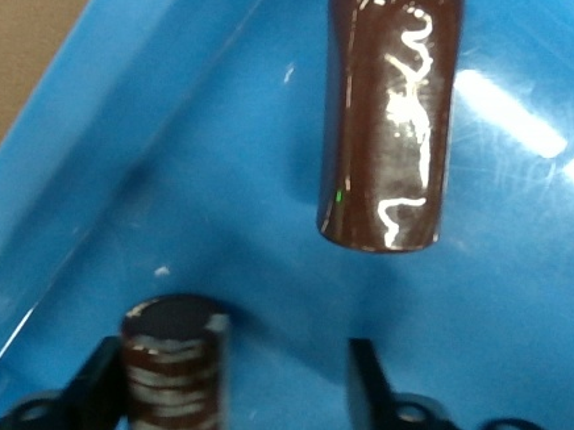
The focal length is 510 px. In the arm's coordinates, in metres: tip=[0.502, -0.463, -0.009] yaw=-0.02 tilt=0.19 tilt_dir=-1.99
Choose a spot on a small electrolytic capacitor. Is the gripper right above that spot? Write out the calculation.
Small electrolytic capacitor: at (175, 389)
Where the gripper would land: (236, 377)
Gap right in the image ≈ -0.011 m
Gap up in the image ≈ 0.018 m (measured in the arm's xy plane; from this camera angle, the point appears below the landing spot)
Image right, in the arm's axes = (cos(yaw), sin(yaw)) = (cos(-0.02), sin(-0.02)) = (1.000, -0.020)
Image up, in the arm's axes = (-sin(yaw), cos(yaw)) = (0.020, 1.000)
Move = gap right · image right + gap up · image up = -0.011 · (1.000, -0.020) + 0.018 · (0.020, 1.000) = (-0.011, 0.018) m
Target = tip + move = (0.502, -0.463) + (-0.011, 0.018) = (0.491, -0.445) m
Length of the move = √((-0.011)² + 0.018²) = 0.021 m
Lined up (within 0.02 m)? 0.021 ≥ 0.02, so no
